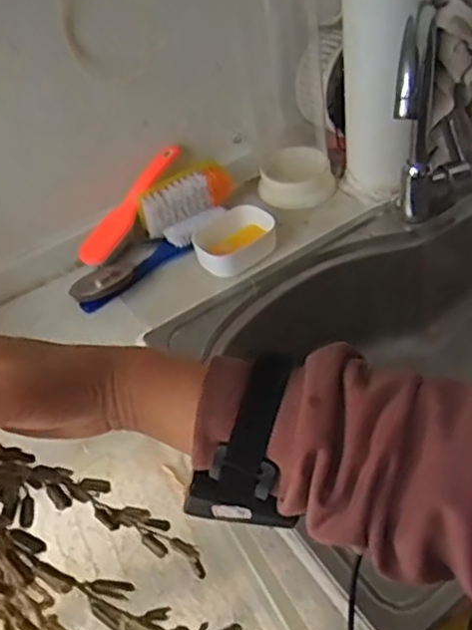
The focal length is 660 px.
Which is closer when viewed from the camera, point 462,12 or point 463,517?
point 463,517

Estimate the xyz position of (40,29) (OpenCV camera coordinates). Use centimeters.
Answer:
(-21.4, -31.3, 70.1)

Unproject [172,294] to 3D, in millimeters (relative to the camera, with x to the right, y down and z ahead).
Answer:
(-78, -27, 821)

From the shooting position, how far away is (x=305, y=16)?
794 mm

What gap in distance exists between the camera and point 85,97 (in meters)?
0.770

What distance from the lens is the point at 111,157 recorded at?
2.736ft

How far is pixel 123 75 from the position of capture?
77.5cm

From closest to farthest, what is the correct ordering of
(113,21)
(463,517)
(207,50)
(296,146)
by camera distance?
(463,517)
(113,21)
(207,50)
(296,146)

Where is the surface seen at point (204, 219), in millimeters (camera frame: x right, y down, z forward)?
(-42, -127, 865)

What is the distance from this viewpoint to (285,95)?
88.4 centimetres

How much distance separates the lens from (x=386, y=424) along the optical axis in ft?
1.103

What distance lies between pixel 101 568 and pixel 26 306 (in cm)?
35.5

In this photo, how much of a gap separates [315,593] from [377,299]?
0.428m

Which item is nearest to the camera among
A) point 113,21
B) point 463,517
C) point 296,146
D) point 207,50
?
point 463,517

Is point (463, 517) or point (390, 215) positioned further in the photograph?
point (390, 215)

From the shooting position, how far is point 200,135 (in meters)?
0.893

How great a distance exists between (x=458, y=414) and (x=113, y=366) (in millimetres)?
188

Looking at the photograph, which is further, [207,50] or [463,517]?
[207,50]

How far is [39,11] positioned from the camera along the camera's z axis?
27.13 inches

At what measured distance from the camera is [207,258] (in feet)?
2.668

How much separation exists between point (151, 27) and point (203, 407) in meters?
0.549

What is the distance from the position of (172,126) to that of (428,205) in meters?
0.354

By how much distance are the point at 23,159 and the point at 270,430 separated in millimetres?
553
